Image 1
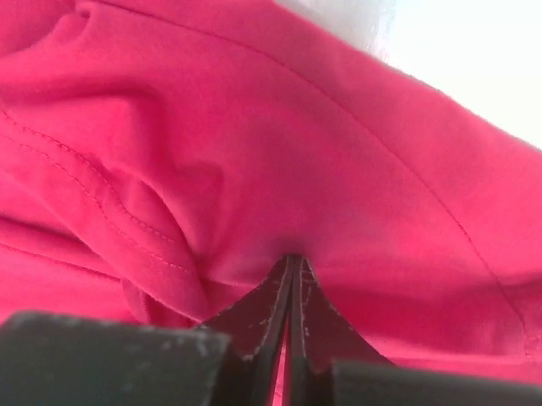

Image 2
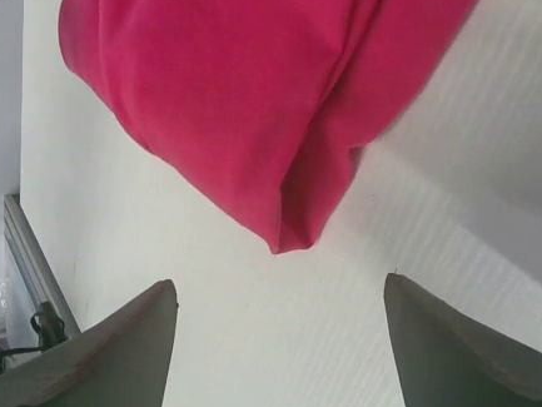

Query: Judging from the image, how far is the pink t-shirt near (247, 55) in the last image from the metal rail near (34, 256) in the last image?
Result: around 20.2in
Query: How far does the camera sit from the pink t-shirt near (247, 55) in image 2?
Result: around 7.2in
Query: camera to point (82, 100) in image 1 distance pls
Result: around 5.9in
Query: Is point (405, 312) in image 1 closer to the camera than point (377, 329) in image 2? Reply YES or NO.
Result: YES
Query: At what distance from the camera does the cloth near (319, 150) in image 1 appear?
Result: around 5.5in
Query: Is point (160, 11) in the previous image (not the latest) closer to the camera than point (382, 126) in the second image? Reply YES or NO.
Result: YES
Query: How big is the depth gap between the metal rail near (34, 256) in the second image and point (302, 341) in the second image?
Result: around 14.1in
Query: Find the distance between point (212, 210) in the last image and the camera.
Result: around 11.3in
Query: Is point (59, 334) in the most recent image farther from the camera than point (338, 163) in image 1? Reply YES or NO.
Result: YES
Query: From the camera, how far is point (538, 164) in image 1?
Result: around 5.3in
